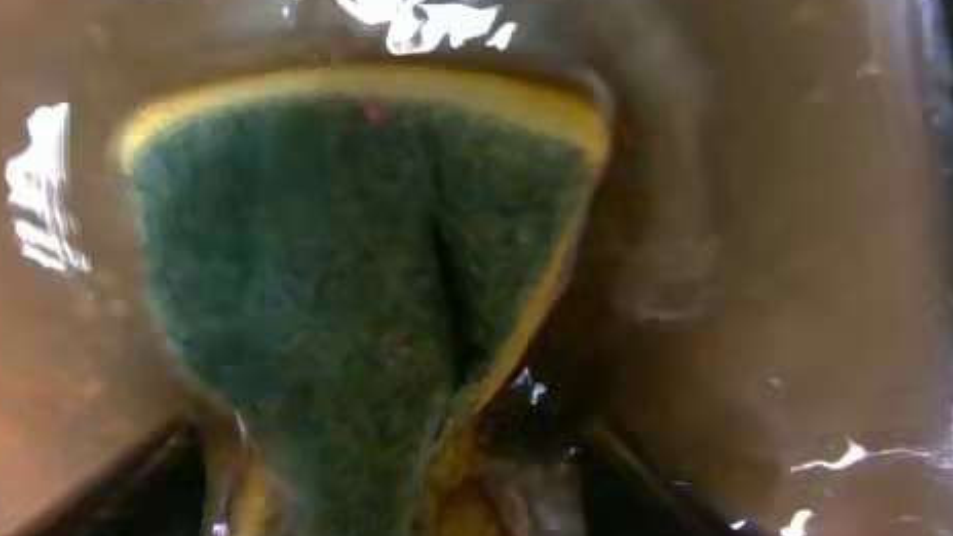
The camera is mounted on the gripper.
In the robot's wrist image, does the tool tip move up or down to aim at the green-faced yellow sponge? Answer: Up
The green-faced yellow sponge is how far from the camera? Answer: 8.8cm
